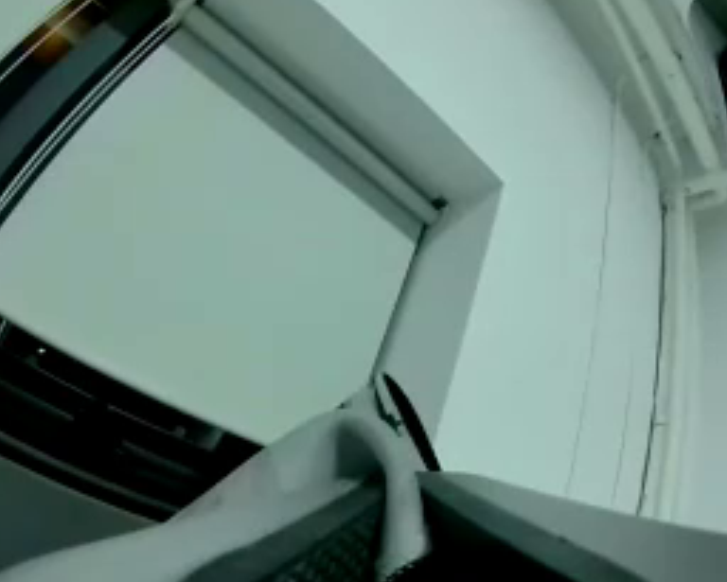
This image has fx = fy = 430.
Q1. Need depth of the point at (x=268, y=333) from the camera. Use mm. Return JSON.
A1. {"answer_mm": 729}

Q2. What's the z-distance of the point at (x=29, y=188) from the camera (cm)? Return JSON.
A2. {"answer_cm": 53}

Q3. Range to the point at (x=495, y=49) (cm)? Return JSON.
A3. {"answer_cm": 97}

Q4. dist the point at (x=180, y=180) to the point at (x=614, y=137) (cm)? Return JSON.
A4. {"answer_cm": 152}

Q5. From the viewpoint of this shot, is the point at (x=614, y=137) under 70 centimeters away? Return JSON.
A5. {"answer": false}

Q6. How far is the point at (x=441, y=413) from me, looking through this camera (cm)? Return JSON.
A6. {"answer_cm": 68}

